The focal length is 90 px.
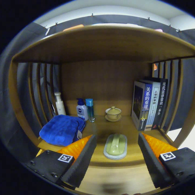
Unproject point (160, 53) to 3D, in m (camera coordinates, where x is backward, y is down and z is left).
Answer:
(-0.217, -0.185, -0.205)

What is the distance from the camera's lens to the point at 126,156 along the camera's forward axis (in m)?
0.225

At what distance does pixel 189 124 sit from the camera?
13.5 cm

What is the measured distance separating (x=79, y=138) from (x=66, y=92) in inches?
13.79

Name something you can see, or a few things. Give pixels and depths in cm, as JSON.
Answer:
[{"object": "saucer", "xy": [113, 120], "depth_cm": 46.4}, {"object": "wooden table", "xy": [131, 127], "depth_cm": 40.5}, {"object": "small lotion bottle", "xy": [81, 108], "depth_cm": 48.3}, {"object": "white pump bottle", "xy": [59, 103], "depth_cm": 47.4}, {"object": "folded blue towel", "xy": [61, 129], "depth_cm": 32.8}]

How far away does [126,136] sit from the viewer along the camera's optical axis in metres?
0.337

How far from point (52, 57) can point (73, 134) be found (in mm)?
362

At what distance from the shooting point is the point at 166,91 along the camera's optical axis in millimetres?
283

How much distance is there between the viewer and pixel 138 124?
357mm

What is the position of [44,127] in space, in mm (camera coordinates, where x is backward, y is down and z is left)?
(-330, 145, 250)

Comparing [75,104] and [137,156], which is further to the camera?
[75,104]

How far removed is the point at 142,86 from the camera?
0.331 metres

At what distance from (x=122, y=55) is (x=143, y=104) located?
0.258 metres

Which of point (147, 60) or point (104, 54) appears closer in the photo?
point (104, 54)

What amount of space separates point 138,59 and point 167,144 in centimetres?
44.9

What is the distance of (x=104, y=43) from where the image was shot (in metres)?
0.203

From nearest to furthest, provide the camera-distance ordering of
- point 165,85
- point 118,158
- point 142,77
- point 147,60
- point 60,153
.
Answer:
point 60,153
point 118,158
point 165,85
point 147,60
point 142,77

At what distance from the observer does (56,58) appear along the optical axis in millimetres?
342
